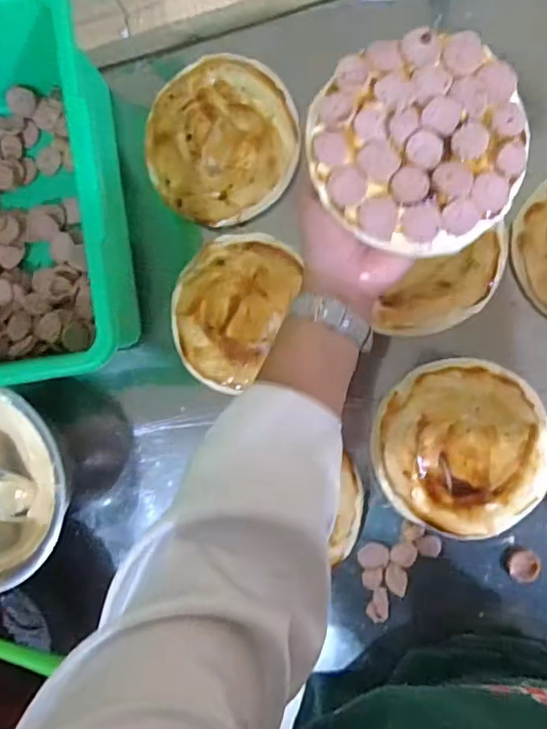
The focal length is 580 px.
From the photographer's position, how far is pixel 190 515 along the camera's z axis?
32.7 cm

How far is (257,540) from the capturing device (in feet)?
1.081

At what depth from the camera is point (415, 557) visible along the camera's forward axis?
1.703 feet

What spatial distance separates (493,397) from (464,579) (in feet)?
0.549

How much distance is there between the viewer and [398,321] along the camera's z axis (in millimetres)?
513

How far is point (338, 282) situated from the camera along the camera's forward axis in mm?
413

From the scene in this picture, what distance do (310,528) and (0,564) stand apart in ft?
1.140

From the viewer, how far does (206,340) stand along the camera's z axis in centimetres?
54.4

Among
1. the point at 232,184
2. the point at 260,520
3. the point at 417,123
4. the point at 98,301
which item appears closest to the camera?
the point at 260,520

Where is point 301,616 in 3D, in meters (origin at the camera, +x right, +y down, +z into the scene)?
(0.016, 0.143, 0.331)

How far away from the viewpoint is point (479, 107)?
39.6 centimetres

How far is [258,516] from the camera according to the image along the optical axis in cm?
33.3

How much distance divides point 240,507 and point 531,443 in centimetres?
27.6

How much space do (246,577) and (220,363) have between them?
10.09 inches

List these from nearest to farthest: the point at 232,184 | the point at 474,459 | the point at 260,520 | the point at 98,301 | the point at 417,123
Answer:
1. the point at 260,520
2. the point at 417,123
3. the point at 98,301
4. the point at 474,459
5. the point at 232,184

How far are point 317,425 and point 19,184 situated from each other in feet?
1.400

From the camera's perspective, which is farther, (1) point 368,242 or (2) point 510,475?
(2) point 510,475

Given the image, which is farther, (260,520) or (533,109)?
(533,109)

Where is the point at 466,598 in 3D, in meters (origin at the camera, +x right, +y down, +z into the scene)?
(0.171, 0.206, 0.513)

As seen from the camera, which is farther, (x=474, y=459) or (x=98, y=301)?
(x=474, y=459)

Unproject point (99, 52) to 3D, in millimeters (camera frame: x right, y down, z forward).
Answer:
(-167, -301, 561)

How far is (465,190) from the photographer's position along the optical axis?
1.287ft

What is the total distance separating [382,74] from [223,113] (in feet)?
0.626
